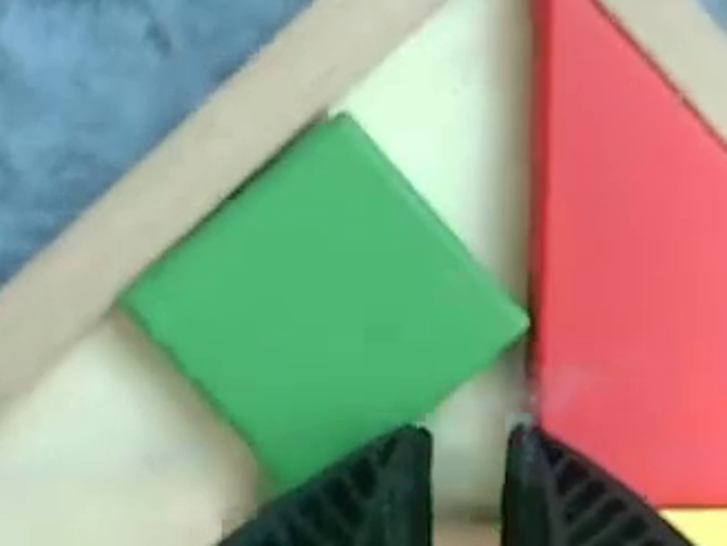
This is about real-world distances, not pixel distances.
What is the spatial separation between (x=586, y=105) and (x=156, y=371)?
2.48 inches

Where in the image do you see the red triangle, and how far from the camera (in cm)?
[714, 296], 12.3 cm

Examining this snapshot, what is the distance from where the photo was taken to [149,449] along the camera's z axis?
129 millimetres

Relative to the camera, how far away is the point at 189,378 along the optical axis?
121mm

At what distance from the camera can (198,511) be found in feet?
0.424

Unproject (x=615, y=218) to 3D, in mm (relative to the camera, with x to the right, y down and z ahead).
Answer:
(31, -7, 123)

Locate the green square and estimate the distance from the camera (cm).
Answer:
(326, 296), 12.1 cm

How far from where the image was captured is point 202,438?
0.129 metres

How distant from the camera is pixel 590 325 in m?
0.123

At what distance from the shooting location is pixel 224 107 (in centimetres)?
12.4

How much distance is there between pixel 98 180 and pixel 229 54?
0.023 meters

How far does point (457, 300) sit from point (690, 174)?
1.34 inches

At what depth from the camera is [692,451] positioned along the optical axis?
12.3cm

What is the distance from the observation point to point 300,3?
0.433ft

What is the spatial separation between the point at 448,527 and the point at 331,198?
4.5cm

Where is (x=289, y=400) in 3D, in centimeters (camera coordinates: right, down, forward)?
(-0.9, 1.5, 12.1)
